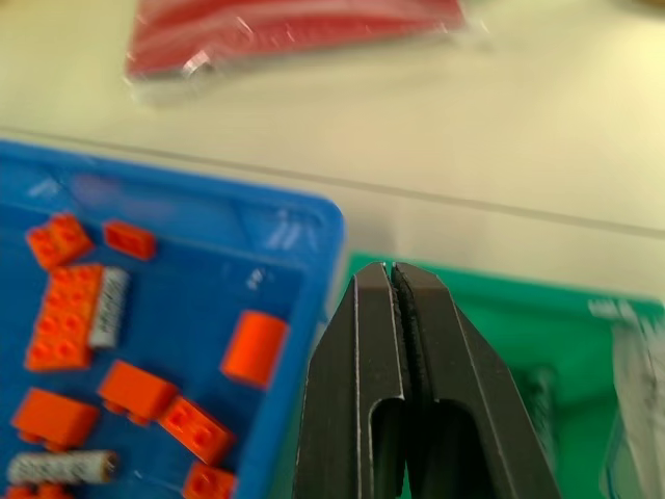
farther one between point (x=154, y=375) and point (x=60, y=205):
Point (x=60, y=205).
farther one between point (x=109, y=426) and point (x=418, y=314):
Point (x=109, y=426).
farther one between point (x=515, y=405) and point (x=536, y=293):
Point (x=536, y=293).
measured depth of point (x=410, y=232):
257 mm.
